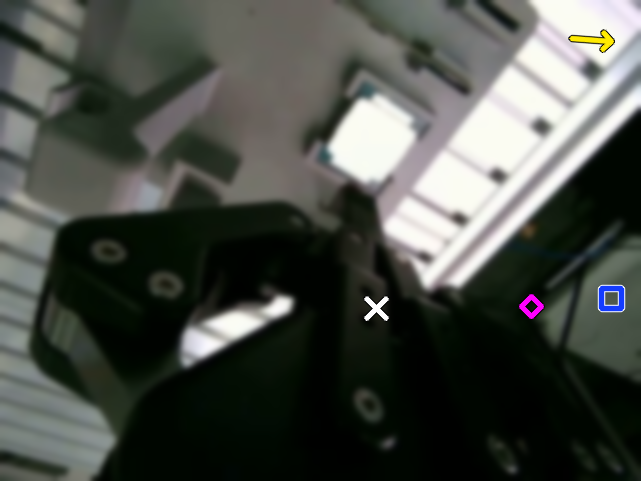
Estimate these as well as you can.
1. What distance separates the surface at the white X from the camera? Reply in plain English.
The depth of the surface at the white X is 9.1 centimetres.
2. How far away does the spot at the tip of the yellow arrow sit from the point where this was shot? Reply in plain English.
The camera sees the spot at the tip of the yellow arrow at a depth of 22.6 centimetres.
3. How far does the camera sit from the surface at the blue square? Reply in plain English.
The distance from the camera to the surface at the blue square is 124.5 centimetres.
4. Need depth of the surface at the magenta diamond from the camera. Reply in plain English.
Seen from the camera, the surface at the magenta diamond lies at a depth of 129.9 centimetres.
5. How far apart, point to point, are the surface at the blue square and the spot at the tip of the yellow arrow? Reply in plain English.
Taking depth into account, the surface at the blue square and the spot at the tip of the yellow arrow are 130.5 centimetres apart.
